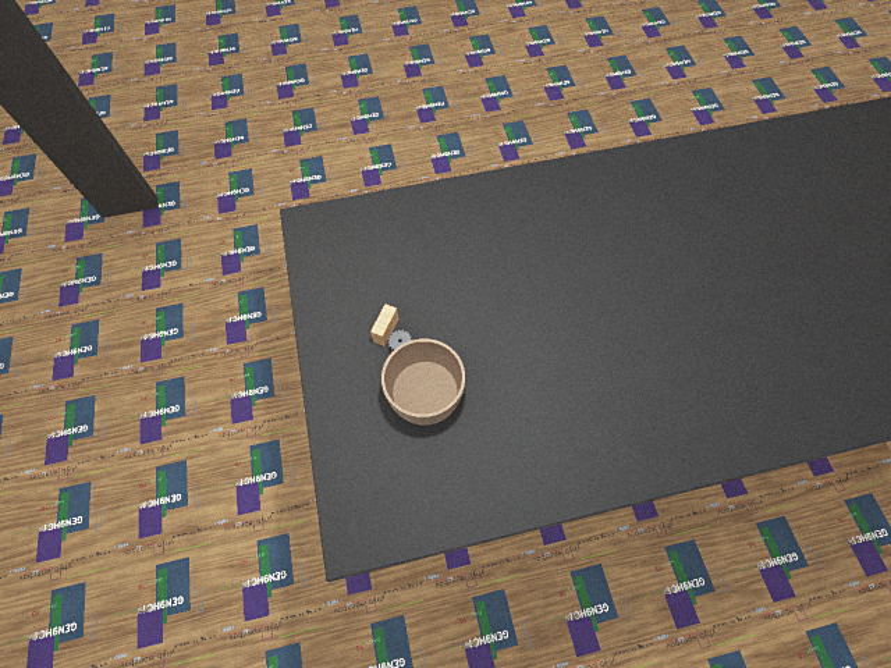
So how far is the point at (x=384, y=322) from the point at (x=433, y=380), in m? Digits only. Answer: 0.13
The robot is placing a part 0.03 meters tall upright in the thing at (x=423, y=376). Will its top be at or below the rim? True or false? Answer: True.
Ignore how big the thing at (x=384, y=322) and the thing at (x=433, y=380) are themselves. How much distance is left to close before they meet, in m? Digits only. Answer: 0.05
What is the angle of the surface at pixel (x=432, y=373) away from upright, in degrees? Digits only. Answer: 90
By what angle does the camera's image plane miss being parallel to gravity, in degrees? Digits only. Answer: 64
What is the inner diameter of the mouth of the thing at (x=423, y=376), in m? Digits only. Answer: 0.12
